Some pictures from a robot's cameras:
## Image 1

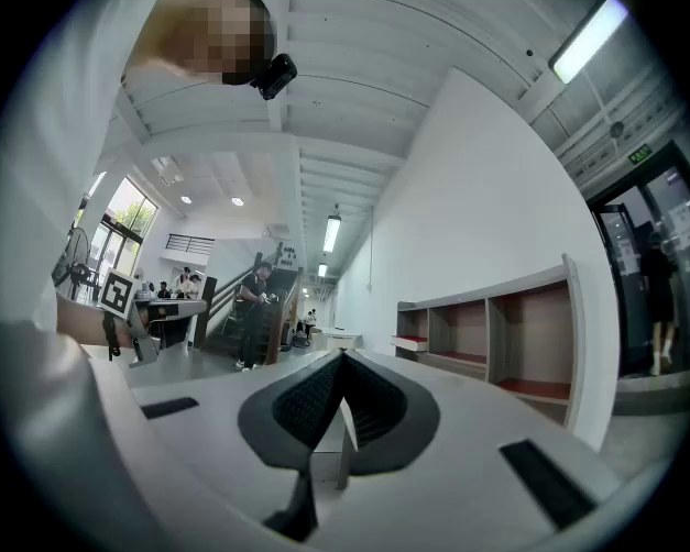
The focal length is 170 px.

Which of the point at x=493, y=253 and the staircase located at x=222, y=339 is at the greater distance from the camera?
The staircase located at x=222, y=339

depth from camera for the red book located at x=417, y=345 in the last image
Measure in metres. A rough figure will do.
0.7 m

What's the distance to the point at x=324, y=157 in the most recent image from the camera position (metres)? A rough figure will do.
1.7 m

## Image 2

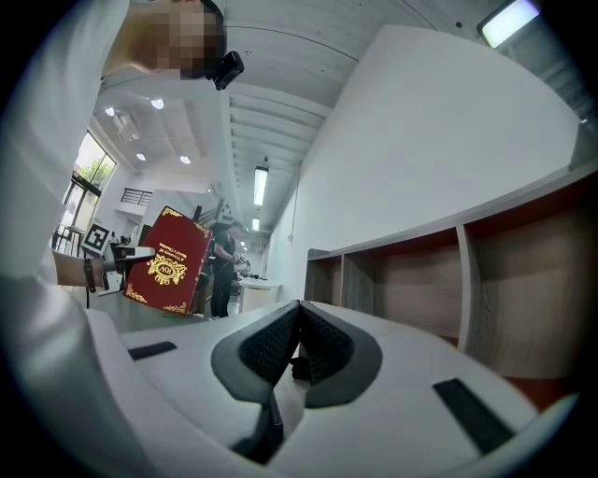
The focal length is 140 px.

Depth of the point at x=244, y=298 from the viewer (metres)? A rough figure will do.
1.5 m

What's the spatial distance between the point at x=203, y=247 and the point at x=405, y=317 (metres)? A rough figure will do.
0.6 m

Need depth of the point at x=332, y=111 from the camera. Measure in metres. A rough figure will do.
1.1 m

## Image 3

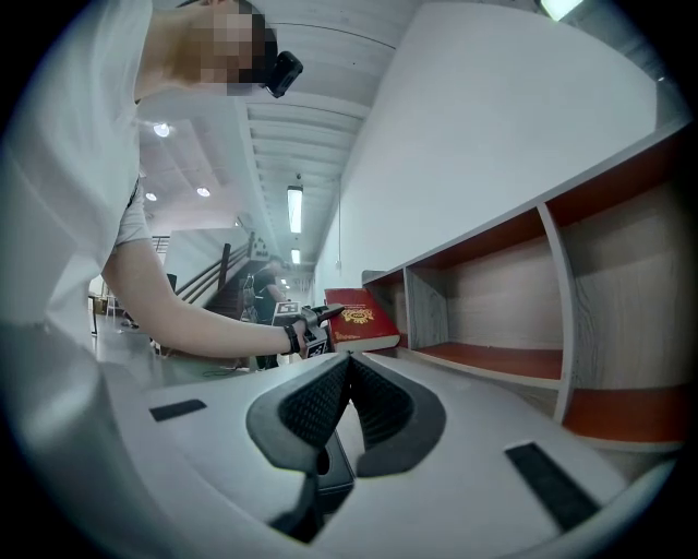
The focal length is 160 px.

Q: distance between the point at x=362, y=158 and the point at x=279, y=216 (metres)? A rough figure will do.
2.5 m

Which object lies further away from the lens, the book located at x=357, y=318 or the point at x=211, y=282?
The point at x=211, y=282

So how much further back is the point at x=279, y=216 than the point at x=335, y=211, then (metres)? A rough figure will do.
0.8 m

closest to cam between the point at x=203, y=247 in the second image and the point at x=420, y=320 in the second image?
The point at x=420, y=320 in the second image

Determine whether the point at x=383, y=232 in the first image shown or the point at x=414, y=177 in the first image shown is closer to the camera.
The point at x=414, y=177 in the first image shown

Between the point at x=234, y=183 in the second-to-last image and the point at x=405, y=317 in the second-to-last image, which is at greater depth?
The point at x=234, y=183 in the second-to-last image

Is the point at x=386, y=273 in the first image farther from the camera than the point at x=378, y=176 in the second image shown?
Yep

